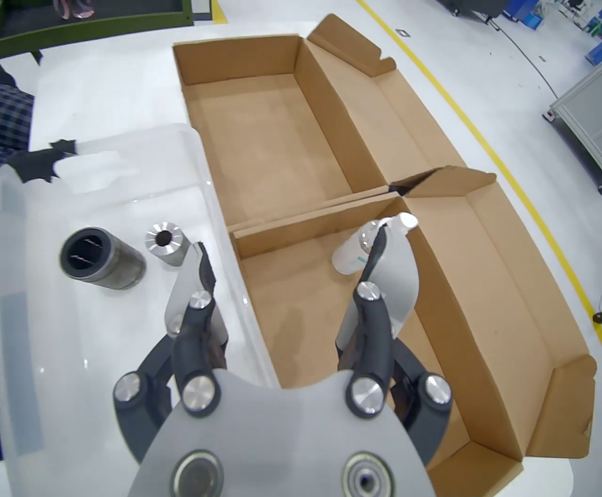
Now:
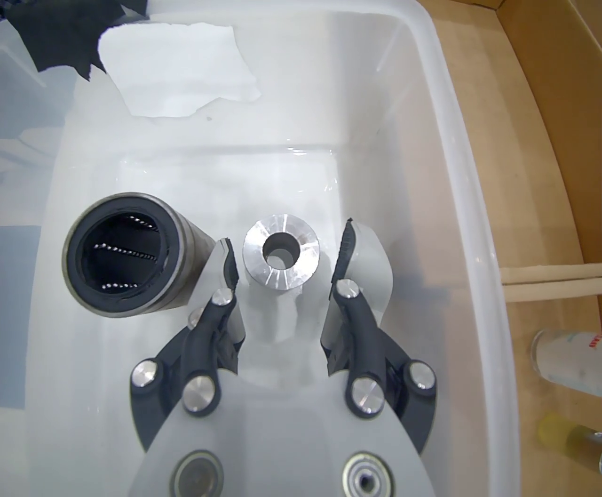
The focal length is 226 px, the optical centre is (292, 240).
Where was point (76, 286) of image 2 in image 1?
[67, 271]
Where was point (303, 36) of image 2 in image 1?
[149, 145]
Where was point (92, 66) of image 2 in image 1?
[51, 176]
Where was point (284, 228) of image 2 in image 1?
[165, 228]
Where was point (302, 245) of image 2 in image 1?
[174, 236]
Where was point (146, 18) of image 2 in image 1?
[76, 154]
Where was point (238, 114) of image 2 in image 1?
[133, 181]
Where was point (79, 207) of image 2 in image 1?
[49, 253]
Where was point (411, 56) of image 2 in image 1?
[193, 146]
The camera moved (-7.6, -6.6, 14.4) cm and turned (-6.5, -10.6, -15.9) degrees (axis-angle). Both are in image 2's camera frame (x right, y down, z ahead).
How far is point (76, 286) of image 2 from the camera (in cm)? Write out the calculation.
In image 1: (67, 271)
Lens distortion: too large to triangulate
Depth ≈ 8.6 cm
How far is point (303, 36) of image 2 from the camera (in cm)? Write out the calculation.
In image 1: (149, 145)
Lens distortion: too large to triangulate
Depth ≈ 9.8 cm
